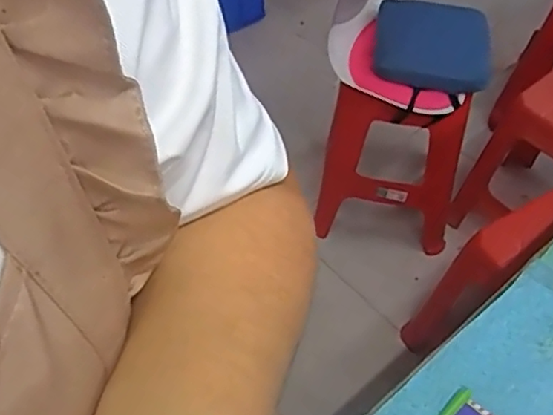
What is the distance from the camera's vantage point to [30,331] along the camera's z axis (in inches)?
6.91

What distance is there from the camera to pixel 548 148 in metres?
1.272

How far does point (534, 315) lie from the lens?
1.953 ft

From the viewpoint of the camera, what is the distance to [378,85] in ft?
4.026

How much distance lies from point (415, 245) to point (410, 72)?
51.4cm

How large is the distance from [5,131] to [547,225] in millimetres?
1036

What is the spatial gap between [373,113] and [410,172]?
520mm

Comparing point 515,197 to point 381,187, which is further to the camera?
point 515,197

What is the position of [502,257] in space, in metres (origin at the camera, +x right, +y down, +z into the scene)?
(0.407, 0.091, 1.012)

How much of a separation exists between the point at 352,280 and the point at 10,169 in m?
1.350

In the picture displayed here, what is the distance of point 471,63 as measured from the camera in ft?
3.991

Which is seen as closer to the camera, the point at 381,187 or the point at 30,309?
the point at 30,309

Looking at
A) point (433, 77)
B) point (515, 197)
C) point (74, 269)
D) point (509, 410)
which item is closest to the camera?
point (74, 269)

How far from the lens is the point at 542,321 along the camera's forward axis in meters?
0.592

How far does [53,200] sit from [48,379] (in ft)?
0.184

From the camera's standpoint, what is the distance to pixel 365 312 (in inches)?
56.38

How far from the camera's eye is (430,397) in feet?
1.781

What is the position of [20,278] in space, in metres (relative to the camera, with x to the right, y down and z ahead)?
(-0.074, 0.021, 0.173)

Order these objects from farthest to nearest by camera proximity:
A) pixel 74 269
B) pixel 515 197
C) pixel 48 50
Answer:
1. pixel 515 197
2. pixel 74 269
3. pixel 48 50

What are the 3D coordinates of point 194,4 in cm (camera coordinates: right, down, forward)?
(-3.0, -7.4, 22.2)

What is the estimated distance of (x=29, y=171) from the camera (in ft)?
0.565

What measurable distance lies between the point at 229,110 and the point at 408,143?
1.555 metres

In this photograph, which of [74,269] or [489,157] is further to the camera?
[489,157]
